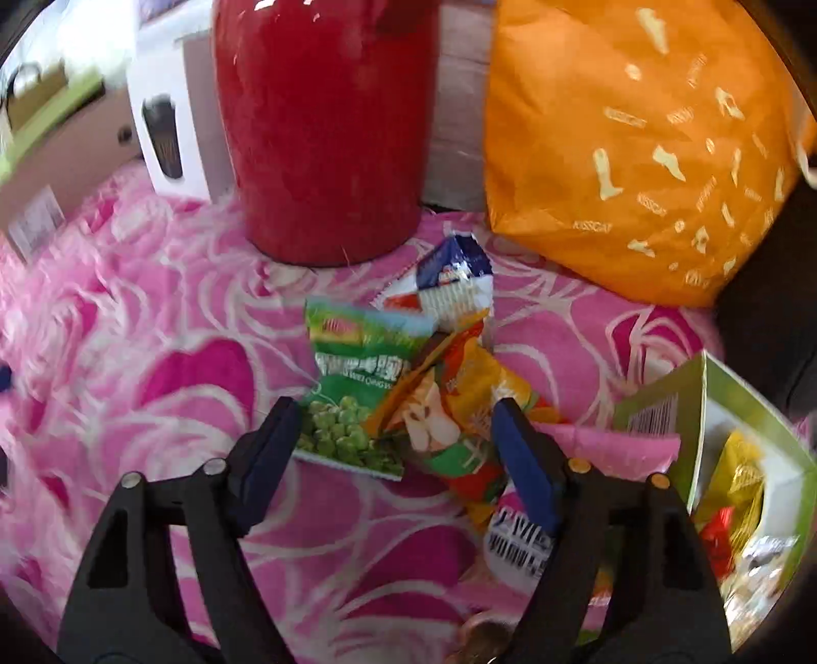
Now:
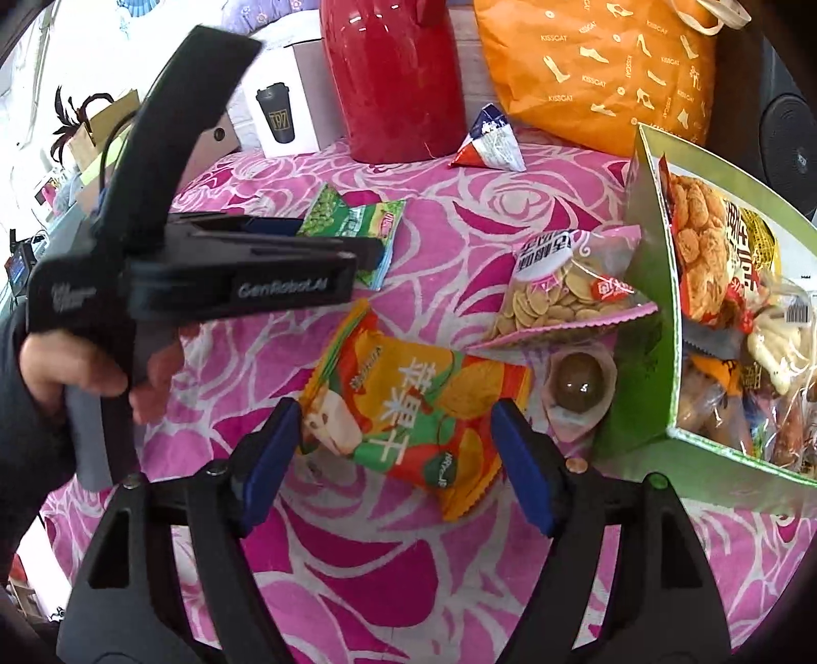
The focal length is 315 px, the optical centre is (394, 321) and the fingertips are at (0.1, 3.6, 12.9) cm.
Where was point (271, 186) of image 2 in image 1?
[131, 275]
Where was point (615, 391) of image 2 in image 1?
out of view
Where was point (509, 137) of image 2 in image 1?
[483, 293]
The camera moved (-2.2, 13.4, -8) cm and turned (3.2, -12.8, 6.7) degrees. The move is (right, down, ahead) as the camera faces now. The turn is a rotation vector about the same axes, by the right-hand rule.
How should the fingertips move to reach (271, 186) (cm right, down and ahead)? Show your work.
In image 1: (131, 275)
Lens distortion: too large to triangulate
Depth by eye ≈ 28.3 cm
Right of the camera ≈ -12.5 cm
Down from the camera ≈ -13.8 cm
From the fingertips = (right, down, depth) - fingertips = (-12.5, -13.8, 28.3) - (0.1, 3.6, 12.9) = (-12.6, -17.4, 15.4) cm
Between the fingers? no
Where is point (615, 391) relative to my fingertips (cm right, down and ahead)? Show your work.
In image 1: out of view, so can't triangulate
Depth by eye ≈ 11.1 cm
Right of the camera ≈ 9.7 cm
Down from the camera ≈ 3.1 cm
From the fingertips = (right, down, depth) - fingertips = (9.7, 3.1, 11.1) - (0.1, 3.6, 12.9) = (9.6, -0.5, -1.8) cm
Between the fingers? no
